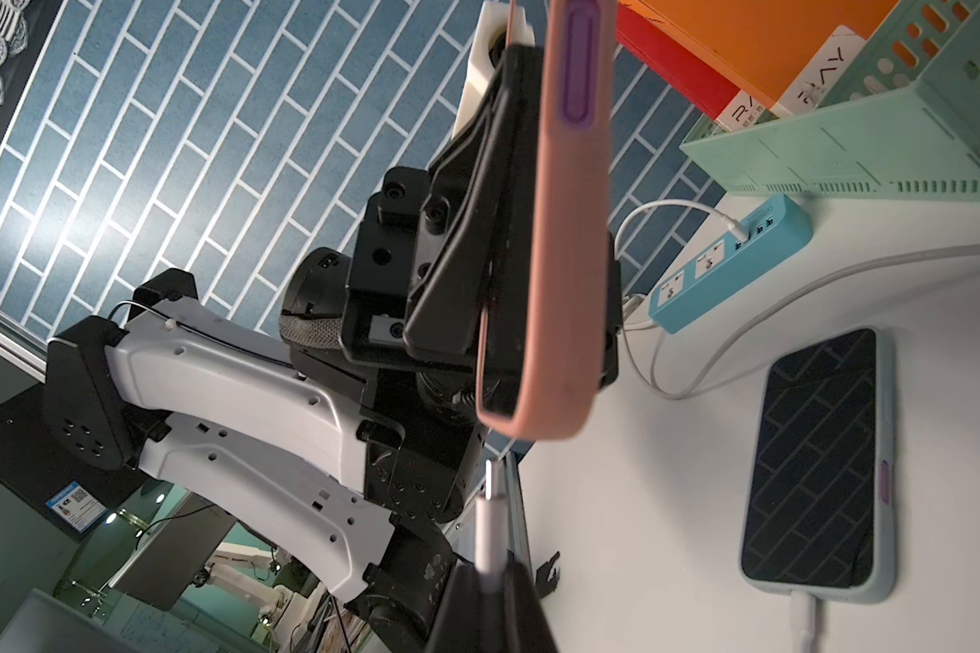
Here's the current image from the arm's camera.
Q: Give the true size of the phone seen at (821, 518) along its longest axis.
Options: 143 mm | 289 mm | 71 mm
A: 143 mm
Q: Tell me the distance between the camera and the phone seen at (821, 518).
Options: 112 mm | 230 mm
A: 230 mm
